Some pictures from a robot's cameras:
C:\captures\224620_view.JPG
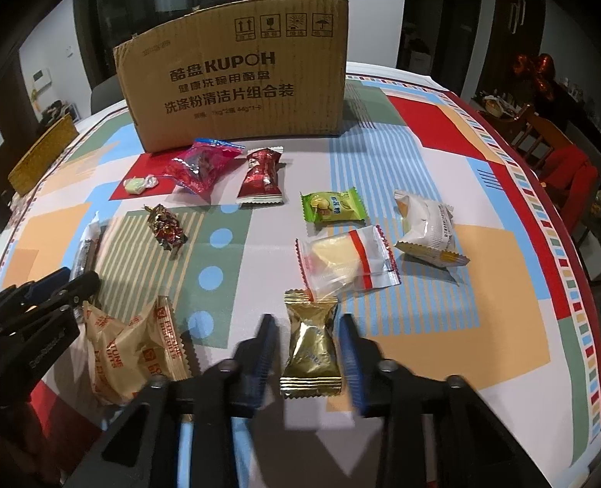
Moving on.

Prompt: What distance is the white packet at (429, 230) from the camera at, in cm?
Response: 12.5

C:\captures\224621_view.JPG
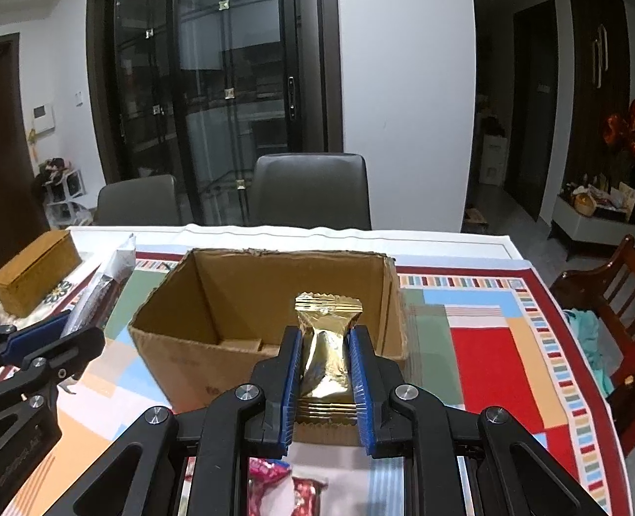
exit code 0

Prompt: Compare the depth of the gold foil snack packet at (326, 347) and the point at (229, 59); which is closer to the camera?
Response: gold foil snack packet at (326, 347)

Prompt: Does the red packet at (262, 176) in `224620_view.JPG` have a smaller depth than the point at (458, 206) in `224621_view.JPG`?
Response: Yes.

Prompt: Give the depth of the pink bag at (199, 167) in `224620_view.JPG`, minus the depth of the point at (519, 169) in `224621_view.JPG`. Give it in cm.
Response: -242.3

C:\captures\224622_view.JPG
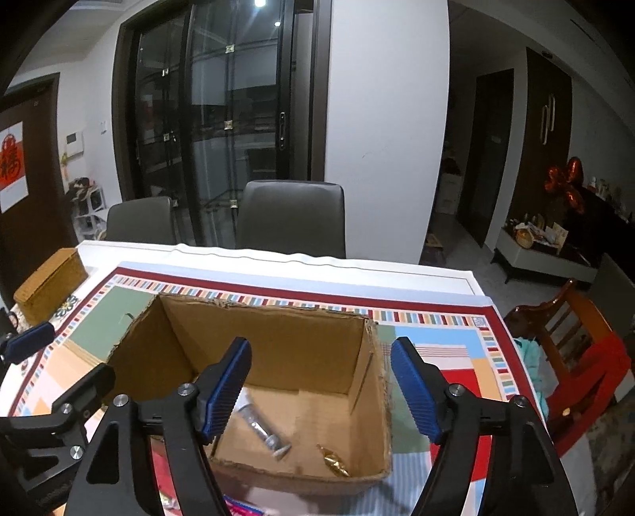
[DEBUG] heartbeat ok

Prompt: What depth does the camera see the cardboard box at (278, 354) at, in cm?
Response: 25.3

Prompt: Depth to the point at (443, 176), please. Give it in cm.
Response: 276.7

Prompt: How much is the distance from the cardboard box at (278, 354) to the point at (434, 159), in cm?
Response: 119.9

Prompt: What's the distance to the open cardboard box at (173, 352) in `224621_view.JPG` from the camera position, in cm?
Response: 21.6

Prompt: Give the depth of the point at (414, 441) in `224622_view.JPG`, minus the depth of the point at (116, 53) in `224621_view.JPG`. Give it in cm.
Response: -104.6

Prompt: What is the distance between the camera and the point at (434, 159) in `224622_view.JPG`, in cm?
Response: 104.3

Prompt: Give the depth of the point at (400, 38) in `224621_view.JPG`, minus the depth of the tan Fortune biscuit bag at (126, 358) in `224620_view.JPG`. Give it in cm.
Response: 90.1

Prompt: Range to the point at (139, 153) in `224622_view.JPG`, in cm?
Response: 130.6

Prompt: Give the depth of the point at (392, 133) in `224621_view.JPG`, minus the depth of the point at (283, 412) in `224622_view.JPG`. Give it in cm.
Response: 94.9

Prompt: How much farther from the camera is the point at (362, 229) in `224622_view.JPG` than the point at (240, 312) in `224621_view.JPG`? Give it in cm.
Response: 94.3

